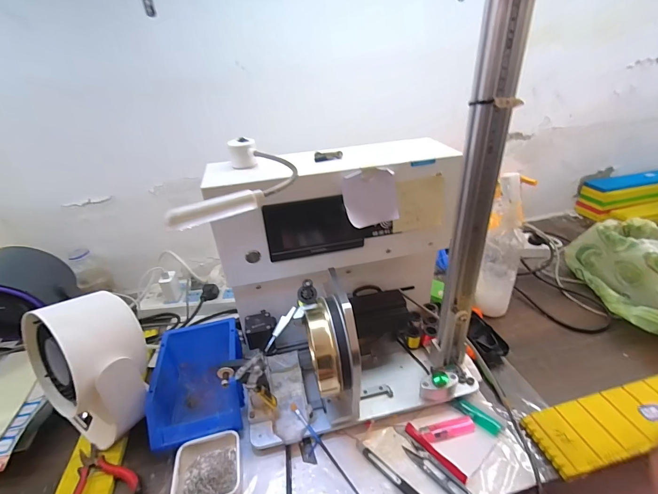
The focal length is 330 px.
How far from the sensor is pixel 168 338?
56.8cm

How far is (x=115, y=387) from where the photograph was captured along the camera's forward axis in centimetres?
44.2

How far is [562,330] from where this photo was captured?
2.001 feet

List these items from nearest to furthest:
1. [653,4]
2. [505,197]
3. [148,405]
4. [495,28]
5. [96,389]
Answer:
[495,28]
[96,389]
[148,405]
[505,197]
[653,4]

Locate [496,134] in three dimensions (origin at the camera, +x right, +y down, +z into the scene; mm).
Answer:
(185, -123, 361)

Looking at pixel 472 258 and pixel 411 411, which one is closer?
pixel 472 258

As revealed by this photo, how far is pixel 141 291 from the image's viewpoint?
0.761 m

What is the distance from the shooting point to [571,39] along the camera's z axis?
2.625 ft

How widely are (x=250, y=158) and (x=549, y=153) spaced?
86.4cm

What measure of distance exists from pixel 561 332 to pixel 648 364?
0.126 meters

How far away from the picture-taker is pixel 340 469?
43.3 cm

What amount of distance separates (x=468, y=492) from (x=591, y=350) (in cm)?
35.3

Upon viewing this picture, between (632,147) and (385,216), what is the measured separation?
3.272 ft

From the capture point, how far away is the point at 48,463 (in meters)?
0.480

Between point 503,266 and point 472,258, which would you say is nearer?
point 472,258

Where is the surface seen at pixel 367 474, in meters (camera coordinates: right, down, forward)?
(0.051, 0.297, 0.429)

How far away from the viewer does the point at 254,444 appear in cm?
45.6

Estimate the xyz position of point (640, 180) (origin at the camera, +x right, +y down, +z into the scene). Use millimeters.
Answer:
(961, -204, 1011)

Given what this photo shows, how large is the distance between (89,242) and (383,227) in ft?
2.158

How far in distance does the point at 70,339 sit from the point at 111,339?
4.5 cm

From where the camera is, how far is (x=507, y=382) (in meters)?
0.536

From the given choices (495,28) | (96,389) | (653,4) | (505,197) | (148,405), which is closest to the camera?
(495,28)

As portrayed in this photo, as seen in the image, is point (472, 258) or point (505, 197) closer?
point (472, 258)
